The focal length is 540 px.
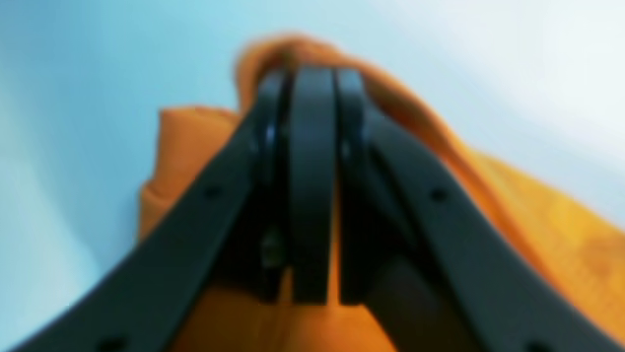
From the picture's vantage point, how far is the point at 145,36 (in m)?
0.22

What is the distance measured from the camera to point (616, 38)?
0.526ft

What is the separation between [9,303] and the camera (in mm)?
262

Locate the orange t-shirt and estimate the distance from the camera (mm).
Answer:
(578, 254), 171 mm

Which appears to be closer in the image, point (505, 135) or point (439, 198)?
point (439, 198)

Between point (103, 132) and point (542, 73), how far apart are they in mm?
174

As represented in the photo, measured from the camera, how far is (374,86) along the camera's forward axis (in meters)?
0.18

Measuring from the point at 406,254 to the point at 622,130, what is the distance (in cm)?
12.0

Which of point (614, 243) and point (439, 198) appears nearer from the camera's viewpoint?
point (439, 198)

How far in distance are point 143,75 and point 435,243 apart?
6.96 inches

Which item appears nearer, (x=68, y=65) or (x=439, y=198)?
(x=439, y=198)

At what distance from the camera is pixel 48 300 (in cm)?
25.4

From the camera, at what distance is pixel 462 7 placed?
0.569ft

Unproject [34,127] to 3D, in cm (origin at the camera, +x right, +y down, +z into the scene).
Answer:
(-12.4, -2.2, 24.2)

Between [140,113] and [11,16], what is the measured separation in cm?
7.8

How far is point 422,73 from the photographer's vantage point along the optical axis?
0.594 feet

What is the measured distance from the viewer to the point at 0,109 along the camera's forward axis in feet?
0.81

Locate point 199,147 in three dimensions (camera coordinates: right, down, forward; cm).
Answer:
(-4.3, -1.1, 21.0)
